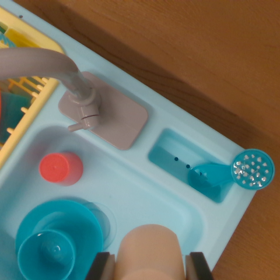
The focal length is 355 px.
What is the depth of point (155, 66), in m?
0.479
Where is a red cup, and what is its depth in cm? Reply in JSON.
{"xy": [61, 168], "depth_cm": 37.2}
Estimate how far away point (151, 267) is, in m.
0.123
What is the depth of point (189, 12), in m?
0.485
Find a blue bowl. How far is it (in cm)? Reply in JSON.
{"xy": [86, 233], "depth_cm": 40.9}
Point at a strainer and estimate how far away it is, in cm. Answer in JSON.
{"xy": [251, 169], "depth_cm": 35.0}
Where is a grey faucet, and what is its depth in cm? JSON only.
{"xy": [82, 105], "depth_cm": 31.5}
